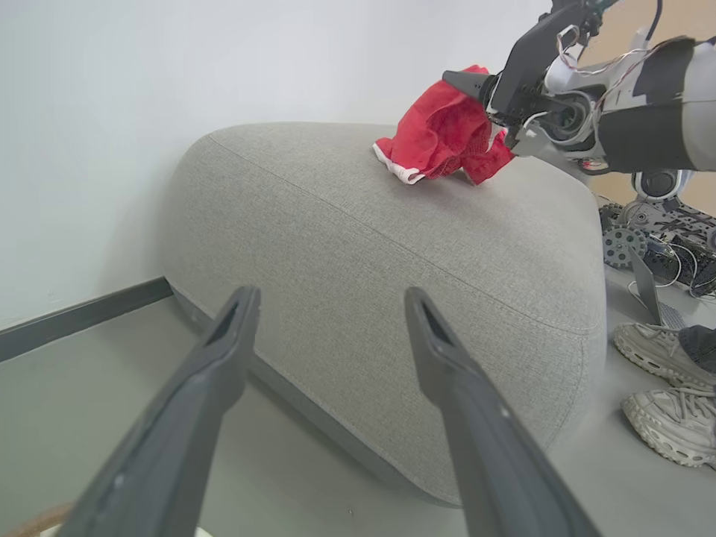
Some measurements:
Tell me the distance from the camera to the seat @ 371,246. Reply in plain English.
The distance from the camera to the seat @ 371,246 is 36.4 cm.

Estimate how far from the lens the tracked machine @ 670,239 is. Reply in plain English.
Seen from the camera, the tracked machine @ 670,239 lies at a depth of 135.8 cm.

Would you say pixel 388,196 sits under 20 cm away from the camera? Return a boolean.
False

quick q: pixel 635,237 under 200 cm from the cam? Return a boolean.
True

